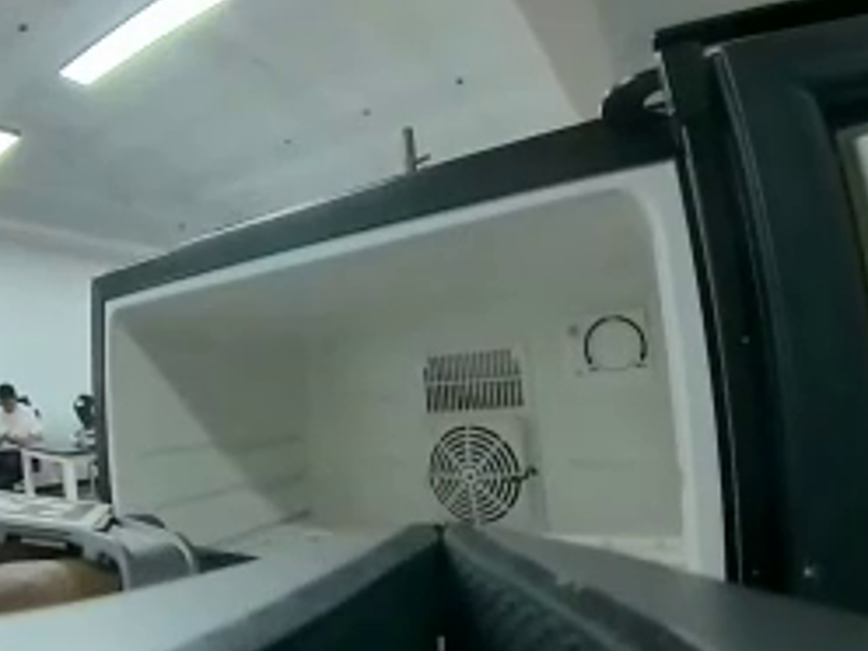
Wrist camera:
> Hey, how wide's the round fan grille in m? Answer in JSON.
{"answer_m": 0.077}
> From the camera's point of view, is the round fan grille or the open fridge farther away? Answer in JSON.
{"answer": "open fridge"}
